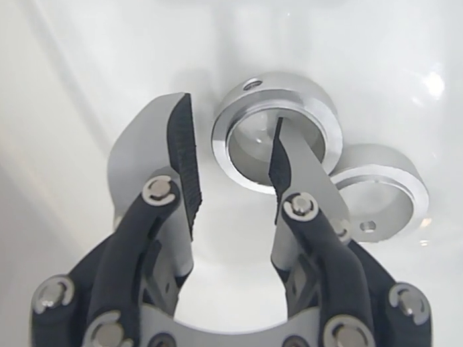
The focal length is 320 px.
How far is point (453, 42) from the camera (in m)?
0.105
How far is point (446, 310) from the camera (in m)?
0.185
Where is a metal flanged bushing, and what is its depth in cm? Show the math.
Pixel: (252, 108)
Edge pixels: (214, 153), (334, 108)
Size in pixels = sqrt((334 - 214)^2 + (153 - 108)^2) = 128 px
True size ≈ 4.8 cm
Depth = focal length * true size / size in pixels = 320 * 4.8 / 128 = 12.0 cm
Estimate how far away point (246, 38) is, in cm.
11.3
